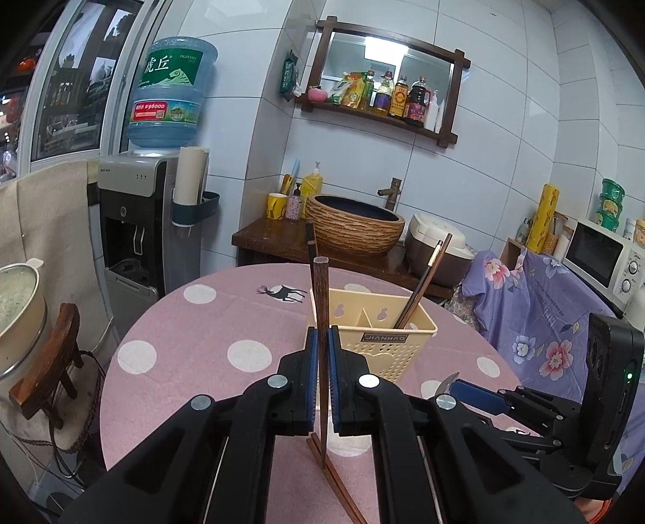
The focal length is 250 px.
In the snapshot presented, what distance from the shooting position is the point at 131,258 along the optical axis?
771 mm

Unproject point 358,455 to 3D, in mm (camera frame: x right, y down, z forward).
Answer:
(43, 229, 240)

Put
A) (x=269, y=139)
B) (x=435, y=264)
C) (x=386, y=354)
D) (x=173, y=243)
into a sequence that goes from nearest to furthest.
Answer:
(x=386, y=354)
(x=435, y=264)
(x=173, y=243)
(x=269, y=139)

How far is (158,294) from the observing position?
69.0 centimetres

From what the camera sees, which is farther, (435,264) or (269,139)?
(269,139)

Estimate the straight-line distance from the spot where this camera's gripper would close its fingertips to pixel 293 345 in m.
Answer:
0.293

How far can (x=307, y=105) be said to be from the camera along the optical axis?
957mm

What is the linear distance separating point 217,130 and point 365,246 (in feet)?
2.197

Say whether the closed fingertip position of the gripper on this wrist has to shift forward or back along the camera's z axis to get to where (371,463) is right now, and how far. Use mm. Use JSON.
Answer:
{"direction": "forward", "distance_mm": 100}

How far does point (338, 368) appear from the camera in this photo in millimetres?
87

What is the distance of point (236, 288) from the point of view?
1.698 feet

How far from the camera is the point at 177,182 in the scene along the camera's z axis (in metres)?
0.586

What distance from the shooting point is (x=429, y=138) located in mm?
985

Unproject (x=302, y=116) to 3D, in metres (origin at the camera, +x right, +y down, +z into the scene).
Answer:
(-0.100, -0.741, 1.022)

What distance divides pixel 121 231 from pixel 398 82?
4.203 feet

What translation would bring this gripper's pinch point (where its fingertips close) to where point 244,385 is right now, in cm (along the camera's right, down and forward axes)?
(-11.0, 12.6, 17.6)

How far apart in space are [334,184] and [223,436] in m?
1.177

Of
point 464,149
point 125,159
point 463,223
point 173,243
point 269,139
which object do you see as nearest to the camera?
point 125,159

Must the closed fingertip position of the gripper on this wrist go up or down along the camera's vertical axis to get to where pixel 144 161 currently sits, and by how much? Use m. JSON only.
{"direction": "up", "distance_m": 0.337}

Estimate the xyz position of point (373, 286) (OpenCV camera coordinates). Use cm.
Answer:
(14.0, 4.6, 67.4)

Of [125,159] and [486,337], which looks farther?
[486,337]

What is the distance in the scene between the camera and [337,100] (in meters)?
0.892

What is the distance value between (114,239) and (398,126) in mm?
1263

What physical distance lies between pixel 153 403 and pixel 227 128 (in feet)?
2.733

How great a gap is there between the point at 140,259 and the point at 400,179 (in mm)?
1092

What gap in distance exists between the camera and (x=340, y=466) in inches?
8.79

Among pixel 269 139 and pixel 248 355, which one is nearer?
pixel 248 355
